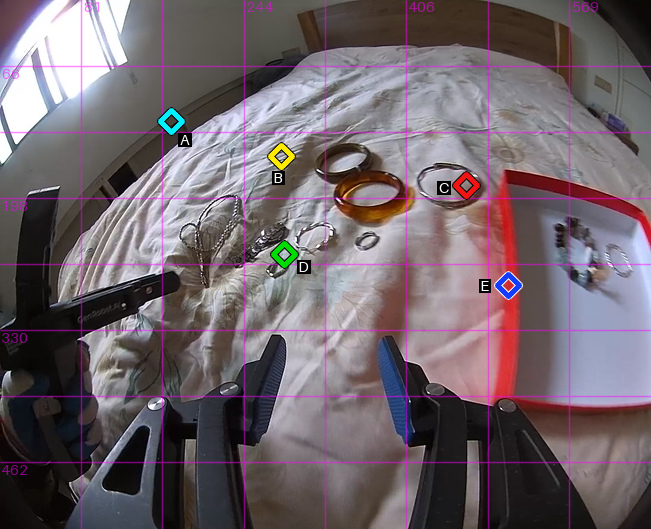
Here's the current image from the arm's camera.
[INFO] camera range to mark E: 0.150 m
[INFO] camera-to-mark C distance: 0.224 m
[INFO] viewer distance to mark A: 1.069 m
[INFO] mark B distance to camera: 0.315 m
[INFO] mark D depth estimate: 0.236 m
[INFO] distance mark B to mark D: 0.167 m
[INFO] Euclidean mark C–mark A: 1.635 m
